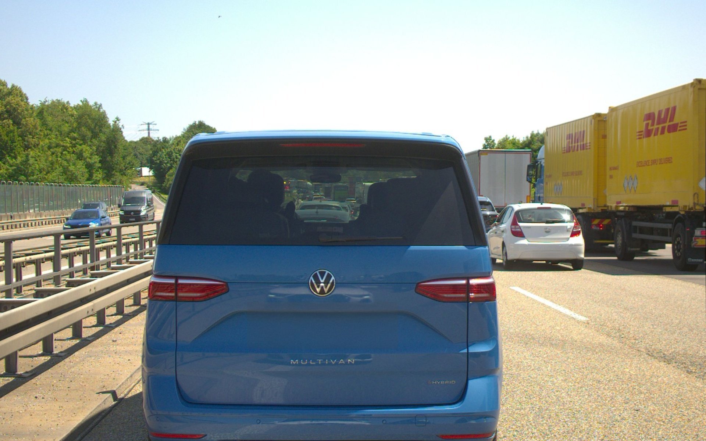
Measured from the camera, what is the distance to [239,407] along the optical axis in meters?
6.15

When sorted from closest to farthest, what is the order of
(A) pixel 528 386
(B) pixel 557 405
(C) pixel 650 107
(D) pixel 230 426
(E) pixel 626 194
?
1. (D) pixel 230 426
2. (B) pixel 557 405
3. (A) pixel 528 386
4. (C) pixel 650 107
5. (E) pixel 626 194

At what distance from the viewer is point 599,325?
1535cm

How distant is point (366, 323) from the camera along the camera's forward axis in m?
6.16

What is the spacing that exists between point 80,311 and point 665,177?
20.9 m

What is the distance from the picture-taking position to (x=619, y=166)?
35105 millimetres

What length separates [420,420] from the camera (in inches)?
238

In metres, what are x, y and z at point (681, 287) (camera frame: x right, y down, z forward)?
(5.78, 1.23, 21.97)

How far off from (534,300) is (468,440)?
42.6 ft

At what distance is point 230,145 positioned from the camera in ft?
19.9

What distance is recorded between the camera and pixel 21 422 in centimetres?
816

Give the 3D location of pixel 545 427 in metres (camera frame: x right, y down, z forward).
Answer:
(1.30, 1.41, 8.41)

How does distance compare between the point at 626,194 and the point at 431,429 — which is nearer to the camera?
the point at 431,429

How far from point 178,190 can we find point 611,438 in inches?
136

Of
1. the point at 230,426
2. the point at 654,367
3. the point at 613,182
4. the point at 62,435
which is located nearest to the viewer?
the point at 230,426

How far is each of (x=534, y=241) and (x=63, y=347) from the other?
17.3m

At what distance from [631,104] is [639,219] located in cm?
293

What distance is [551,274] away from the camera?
25.9 meters

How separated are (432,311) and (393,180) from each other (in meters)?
0.66

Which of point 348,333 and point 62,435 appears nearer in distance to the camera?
point 348,333

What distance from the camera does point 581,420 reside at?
8.69m

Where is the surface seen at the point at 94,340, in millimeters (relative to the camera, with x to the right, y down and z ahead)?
(-2557, 1235, 12567)

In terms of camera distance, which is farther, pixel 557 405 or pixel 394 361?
pixel 557 405
